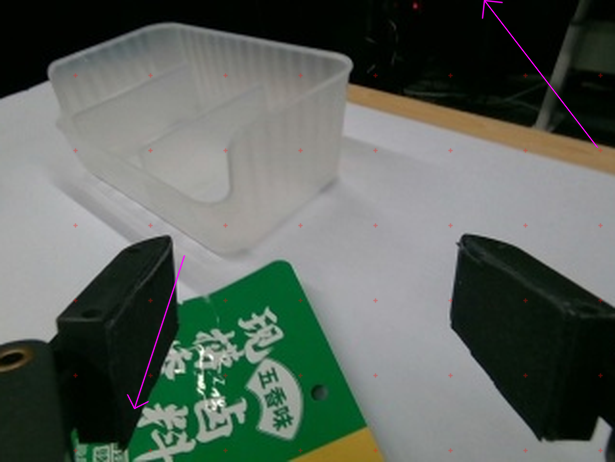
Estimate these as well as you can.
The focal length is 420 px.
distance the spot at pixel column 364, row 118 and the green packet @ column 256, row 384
29.3 cm
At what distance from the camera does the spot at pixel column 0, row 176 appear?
38.4 cm
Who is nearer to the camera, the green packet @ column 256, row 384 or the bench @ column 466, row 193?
The green packet
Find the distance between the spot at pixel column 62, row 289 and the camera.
27.3 cm
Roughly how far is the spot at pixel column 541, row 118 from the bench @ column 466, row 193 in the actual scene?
149.6 cm
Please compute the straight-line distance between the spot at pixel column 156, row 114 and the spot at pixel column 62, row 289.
18.7 cm
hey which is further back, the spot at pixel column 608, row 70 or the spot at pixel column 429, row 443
The spot at pixel column 608, row 70
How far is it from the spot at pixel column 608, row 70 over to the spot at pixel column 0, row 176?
170.8 cm
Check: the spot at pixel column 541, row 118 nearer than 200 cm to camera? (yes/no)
Yes
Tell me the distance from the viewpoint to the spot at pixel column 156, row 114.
38.2 cm
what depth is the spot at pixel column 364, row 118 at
41.5 cm
